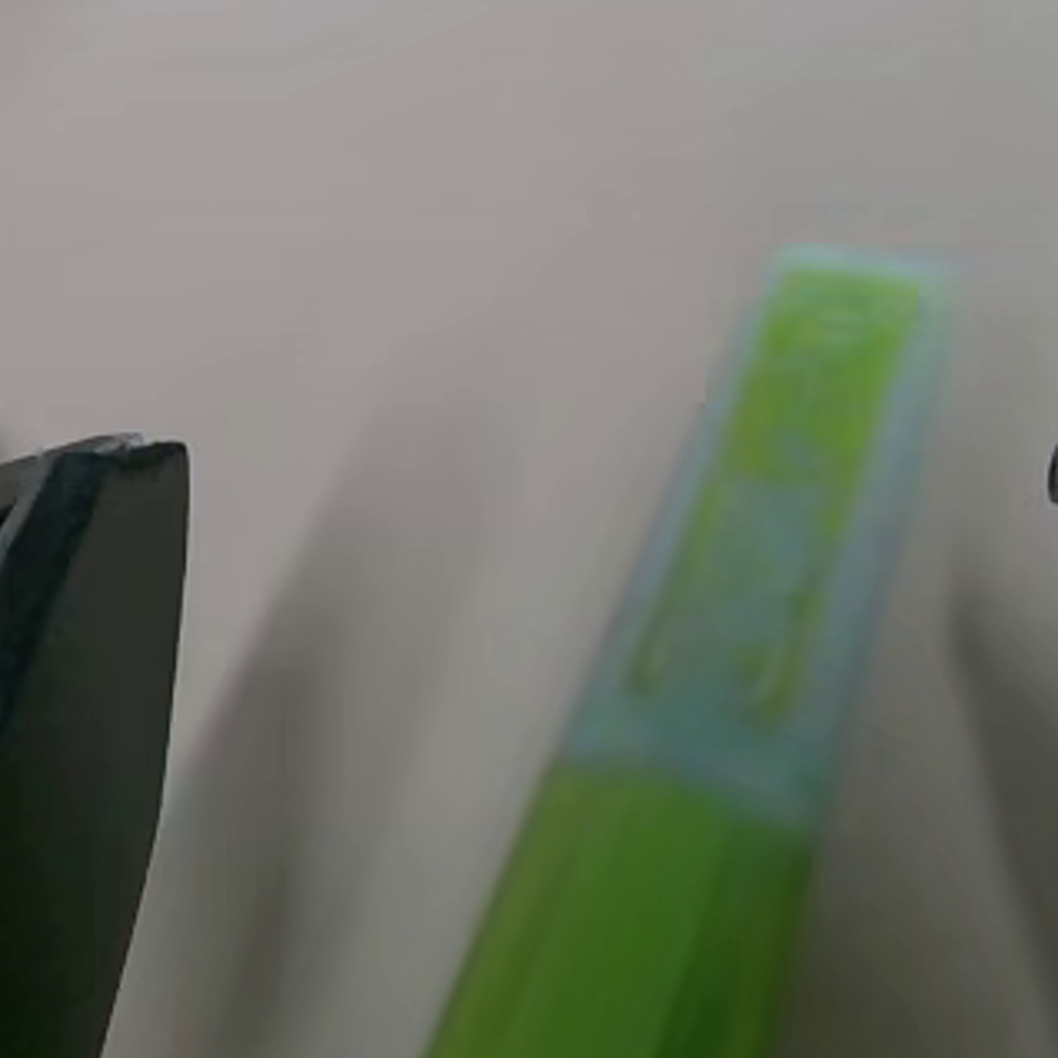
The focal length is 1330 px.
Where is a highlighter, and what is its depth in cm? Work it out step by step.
Position in the image: (710, 786)
Edges: (589, 676), (827, 779)
Size in pixels = √((827 - 589)² + (779 - 676)²) = 259 px
Physical size ≈ 2.4 cm
Depth = focal length × physical size / size in pixels = 1330 × 2.4 / 259 = 12.3 cm
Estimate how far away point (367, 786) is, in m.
0.129
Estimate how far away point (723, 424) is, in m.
0.145
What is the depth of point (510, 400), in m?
0.167
